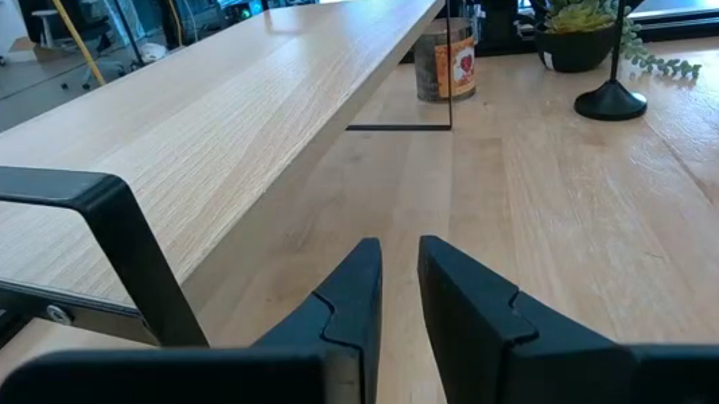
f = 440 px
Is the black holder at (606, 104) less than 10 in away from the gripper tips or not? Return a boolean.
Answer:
False
